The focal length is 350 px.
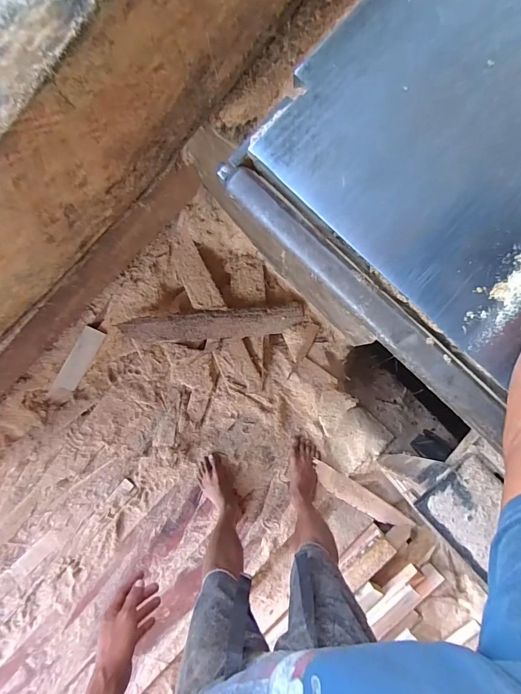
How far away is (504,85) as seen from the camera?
0.462 metres

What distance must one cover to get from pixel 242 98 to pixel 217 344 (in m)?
0.755

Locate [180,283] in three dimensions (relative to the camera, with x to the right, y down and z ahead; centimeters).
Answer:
(-27.5, -21.9, 121.9)

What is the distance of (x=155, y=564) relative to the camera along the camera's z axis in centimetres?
124.9

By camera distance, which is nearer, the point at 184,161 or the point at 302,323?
the point at 184,161

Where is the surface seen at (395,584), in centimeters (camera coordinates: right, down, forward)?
(48.4, 84.8, 126.8)

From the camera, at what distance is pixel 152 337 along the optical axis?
1197mm

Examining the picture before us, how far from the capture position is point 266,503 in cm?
123.4

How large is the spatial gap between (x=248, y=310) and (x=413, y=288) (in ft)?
2.516

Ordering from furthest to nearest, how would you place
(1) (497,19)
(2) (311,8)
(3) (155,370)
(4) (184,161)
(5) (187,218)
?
(3) (155,370) > (5) (187,218) > (4) (184,161) > (2) (311,8) > (1) (497,19)

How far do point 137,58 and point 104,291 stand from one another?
796mm

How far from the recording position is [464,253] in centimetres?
45.8

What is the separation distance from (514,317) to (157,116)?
0.550 meters

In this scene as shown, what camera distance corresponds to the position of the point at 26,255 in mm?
514

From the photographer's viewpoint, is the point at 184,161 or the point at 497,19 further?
the point at 184,161

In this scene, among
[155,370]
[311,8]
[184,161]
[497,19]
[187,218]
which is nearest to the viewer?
[497,19]

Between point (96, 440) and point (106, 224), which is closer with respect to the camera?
point (106, 224)

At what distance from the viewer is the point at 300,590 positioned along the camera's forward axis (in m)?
0.647

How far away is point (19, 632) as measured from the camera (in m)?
1.279

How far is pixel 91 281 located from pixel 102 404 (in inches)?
18.13

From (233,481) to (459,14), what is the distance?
1.239m

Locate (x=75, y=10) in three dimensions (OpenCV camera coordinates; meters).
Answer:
(-0.196, -0.357, 0.376)

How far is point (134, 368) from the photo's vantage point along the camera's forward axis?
4.105 feet
